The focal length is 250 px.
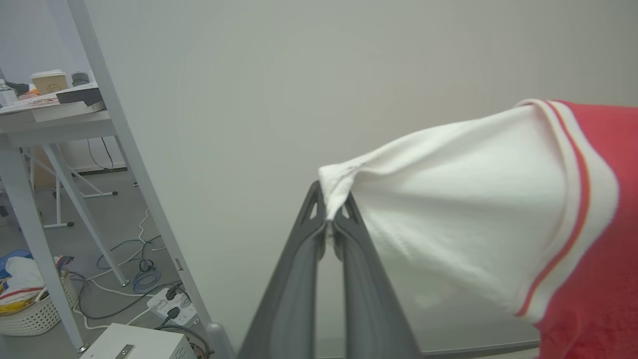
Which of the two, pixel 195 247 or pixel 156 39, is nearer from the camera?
pixel 156 39

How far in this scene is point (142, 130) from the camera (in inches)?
15.49

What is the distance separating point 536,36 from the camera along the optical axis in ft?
0.987

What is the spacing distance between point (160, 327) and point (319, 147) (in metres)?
0.928

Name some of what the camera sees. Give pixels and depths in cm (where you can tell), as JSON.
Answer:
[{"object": "desk", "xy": [50, 114], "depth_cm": 48.4}, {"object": "basket", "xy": [28, 311]}, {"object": "white box", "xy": [134, 344], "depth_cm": 61.9}]

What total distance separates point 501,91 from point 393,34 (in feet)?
0.567

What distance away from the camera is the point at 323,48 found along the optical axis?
13.06 inches

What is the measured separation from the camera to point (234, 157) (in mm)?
399

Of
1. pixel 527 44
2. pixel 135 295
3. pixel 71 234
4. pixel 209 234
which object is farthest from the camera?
pixel 71 234

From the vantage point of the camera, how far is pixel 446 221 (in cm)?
13.8

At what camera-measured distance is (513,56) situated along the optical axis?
0.312m

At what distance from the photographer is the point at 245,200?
430mm

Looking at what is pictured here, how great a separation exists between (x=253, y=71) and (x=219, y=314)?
21.22 inches

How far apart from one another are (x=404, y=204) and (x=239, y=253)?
1.392 ft

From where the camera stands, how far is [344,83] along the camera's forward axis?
34.7cm

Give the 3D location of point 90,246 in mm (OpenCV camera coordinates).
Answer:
(-1287, 419, 1321)

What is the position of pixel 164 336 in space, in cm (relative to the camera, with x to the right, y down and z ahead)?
(-42.4, 45.4, 64.7)

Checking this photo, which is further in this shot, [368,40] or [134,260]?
[134,260]
